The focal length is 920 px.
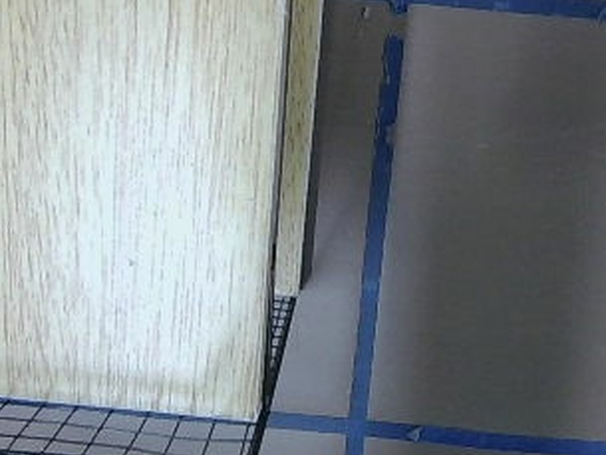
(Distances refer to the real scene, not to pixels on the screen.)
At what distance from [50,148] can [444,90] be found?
0.217 meters

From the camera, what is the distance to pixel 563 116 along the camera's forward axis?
1.525 feet

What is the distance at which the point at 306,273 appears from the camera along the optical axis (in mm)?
488

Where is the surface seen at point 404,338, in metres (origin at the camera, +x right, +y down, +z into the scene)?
(0.056, 0.061, 0.502)

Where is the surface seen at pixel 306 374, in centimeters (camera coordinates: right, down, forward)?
(0.2, 8.1, 51.1)

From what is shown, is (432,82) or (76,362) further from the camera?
(432,82)

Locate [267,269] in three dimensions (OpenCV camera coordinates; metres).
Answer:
(-0.014, 0.017, 0.378)

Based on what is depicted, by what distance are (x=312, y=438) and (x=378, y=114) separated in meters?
0.186

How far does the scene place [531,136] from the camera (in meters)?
0.469

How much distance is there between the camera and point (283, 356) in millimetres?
508

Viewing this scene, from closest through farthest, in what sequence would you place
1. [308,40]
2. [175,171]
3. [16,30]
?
1. [16,30]
2. [175,171]
3. [308,40]

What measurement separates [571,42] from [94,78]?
25.1 cm

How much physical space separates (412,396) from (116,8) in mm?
285

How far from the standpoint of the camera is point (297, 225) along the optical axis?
1.512 ft

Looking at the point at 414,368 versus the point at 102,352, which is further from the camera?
the point at 414,368

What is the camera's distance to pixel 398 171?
1.571 feet

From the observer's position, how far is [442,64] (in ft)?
1.519

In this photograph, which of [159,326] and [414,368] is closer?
[159,326]

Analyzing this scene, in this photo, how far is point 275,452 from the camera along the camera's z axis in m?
0.524

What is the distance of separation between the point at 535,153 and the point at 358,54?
4.14 inches

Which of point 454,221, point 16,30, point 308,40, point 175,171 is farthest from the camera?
point 454,221

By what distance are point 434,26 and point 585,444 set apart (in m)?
0.246

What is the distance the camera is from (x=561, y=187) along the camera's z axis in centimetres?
47.4
